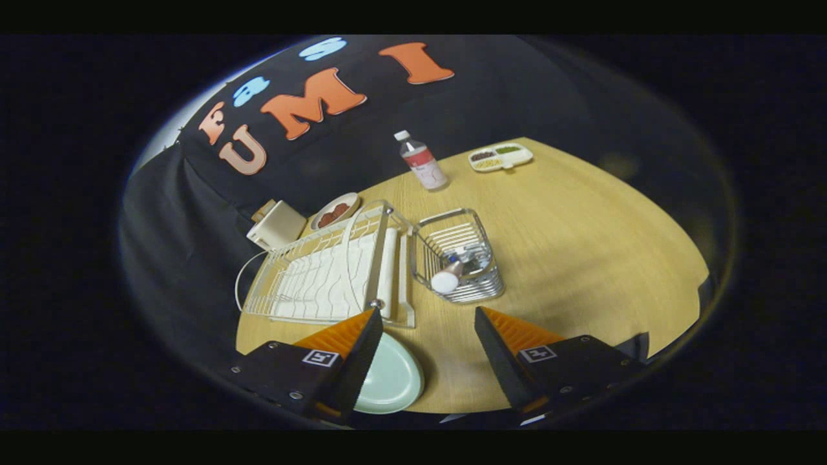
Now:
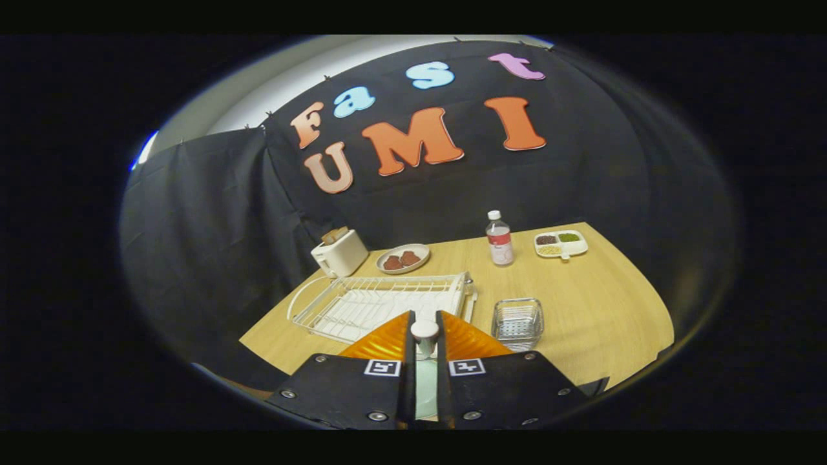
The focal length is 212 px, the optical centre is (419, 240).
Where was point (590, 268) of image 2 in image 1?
[545, 175]
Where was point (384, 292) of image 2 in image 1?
[319, 253]
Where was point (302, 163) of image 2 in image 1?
[217, 157]
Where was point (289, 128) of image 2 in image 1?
[198, 132]
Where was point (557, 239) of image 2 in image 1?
[494, 153]
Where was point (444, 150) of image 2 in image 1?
[345, 99]
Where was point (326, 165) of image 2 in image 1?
[238, 149]
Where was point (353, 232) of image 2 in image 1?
[281, 203]
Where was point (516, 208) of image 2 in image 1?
[441, 135]
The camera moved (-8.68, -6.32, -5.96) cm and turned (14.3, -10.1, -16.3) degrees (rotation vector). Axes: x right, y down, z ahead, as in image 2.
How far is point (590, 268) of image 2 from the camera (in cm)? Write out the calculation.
Same point in image 1: (545, 175)
Lens distortion: too large to triangulate
Depth: about 40.3 cm
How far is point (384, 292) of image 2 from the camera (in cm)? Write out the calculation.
Same point in image 1: (319, 253)
Lens distortion: too large to triangulate
Depth: about 59.6 cm
